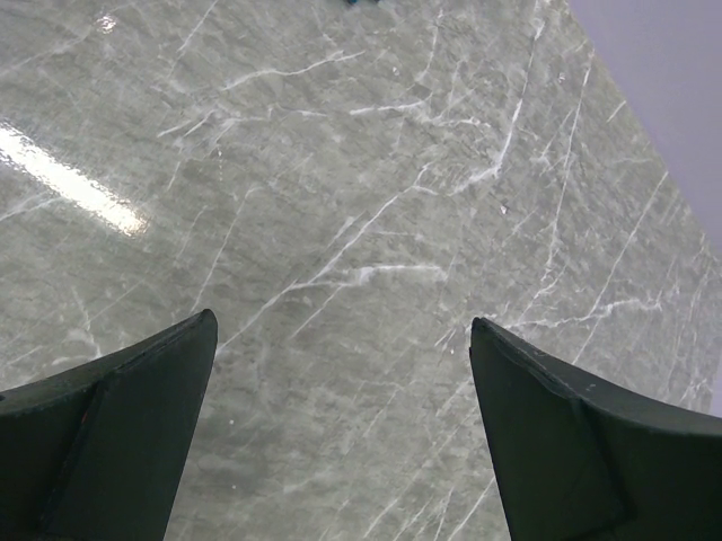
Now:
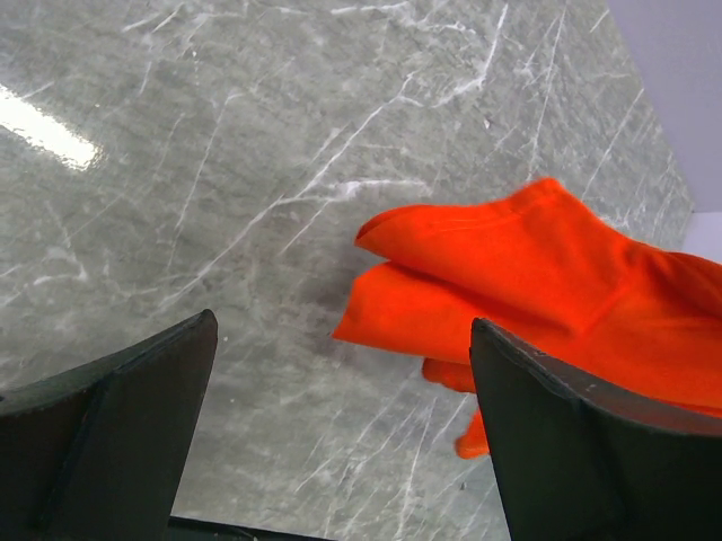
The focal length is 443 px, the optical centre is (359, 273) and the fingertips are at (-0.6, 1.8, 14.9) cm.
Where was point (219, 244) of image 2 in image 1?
[231, 327]
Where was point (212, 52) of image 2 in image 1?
[236, 151]
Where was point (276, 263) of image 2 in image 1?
[287, 346]
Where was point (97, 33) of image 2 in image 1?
[134, 139]
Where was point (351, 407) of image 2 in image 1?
[358, 498]
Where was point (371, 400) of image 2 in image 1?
[381, 491]
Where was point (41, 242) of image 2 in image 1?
[63, 325]
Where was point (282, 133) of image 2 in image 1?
[298, 222]
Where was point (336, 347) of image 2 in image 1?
[344, 433]
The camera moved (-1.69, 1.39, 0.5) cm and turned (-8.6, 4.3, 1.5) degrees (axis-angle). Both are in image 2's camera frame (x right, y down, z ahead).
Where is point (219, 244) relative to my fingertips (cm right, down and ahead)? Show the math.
In image 1: (231, 327)
Lens distortion: small
Corrected for the turn = (231, 327) rotated by (8.6, -4.3, -1.5) degrees = (196, 265)
Disparity in x = 196 - 219 = -23 px
Pixels from centre = 196 - 359 = -163 px
Depth = (focal length * move right - pixels from centre * move ahead) / disparity = (443 * (-1.69) - (-163) * 0.5) / (-23) = (-748.67 - (-81.5)) / (-23) = -667.17 / (-23) = 29.0 cm
Right of the camera = (x - centre x) * depth / focal length = (219 - 359) * 29.0 / 443 = -9.2 cm
Down from the camera = (y - centre y) * depth / focal length = (244 - 273) * 29.0 / 443 = -1.9 cm
From the fingertips = (right, down, depth) - fingertips = (-9.2, -1.9, 29.0) - (-0.6, 1.8, 14.9) = (-8.6, -3.7, 14.1) cm
If I closed now, would that point be between the fingertips? no
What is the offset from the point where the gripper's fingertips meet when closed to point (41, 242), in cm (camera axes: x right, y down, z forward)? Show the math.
In image 1: (63, 325)
Lens distortion: small
Corrected for the turn = (63, 325) rotated by (8.6, -4.3, -1.5) degrees = (16, 268)
Disparity in y = 268 - 242 = 26 px
Pixels from centre = 268 - 273 = -5 px
Depth = (focal length * move down - pixels from centre * move ahead) / disparity = (443 * 1.39 - (-5) * 0.5) / 26 = (615.77 - (-2.5)) / 26 = 618.27 / 26 = 23.8 cm
Right of the camera ~ -17.3 cm
Down from the camera ~ -1.7 cm
From the fingertips = (right, down, depth) - fingertips = (-17.3, -1.7, 23.8) - (-0.6, 1.8, 14.9) = (-16.7, -3.5, 8.9) cm
If I closed now, would that point be between the fingertips? no
